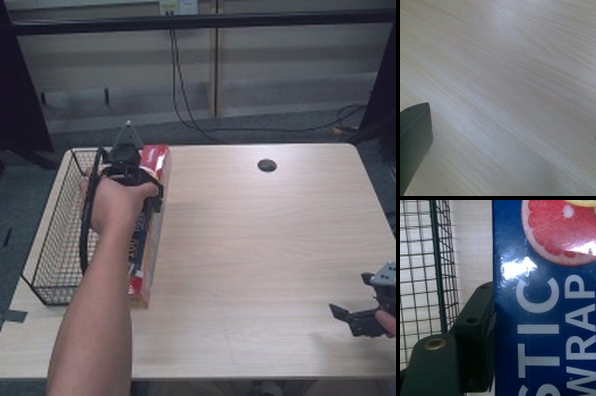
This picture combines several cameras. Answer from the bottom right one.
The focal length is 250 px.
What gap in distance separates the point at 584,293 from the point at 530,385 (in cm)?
3.5

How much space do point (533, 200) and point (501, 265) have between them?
0.97 inches

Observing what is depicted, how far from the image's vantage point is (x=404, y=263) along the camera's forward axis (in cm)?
25.2

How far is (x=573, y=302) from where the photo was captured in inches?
3.13

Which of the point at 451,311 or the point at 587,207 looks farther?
the point at 451,311

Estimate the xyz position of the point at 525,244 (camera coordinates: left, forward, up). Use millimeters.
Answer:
(-9, 83, 18)

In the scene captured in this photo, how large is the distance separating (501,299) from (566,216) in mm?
36

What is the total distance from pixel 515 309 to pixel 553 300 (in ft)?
0.044

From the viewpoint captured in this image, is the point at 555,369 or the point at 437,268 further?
the point at 437,268

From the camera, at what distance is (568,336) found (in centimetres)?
8.0

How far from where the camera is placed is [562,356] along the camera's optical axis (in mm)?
80

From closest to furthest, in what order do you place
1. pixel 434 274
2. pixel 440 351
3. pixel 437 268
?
pixel 440 351 → pixel 437 268 → pixel 434 274

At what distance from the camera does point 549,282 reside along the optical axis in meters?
0.081

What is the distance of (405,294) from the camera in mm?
255

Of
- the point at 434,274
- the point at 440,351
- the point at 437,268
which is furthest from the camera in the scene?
the point at 434,274

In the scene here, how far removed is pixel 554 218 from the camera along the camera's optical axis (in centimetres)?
8.0

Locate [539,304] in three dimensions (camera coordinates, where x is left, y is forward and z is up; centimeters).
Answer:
(-1.4, 8.2, -0.2)

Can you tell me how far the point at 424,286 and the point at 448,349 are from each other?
0.642 feet

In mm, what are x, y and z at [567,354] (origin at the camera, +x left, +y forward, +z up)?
(-23, 80, -19)

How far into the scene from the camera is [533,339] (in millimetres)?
82

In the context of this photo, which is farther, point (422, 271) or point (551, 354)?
point (422, 271)

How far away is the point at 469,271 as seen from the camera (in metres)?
0.252
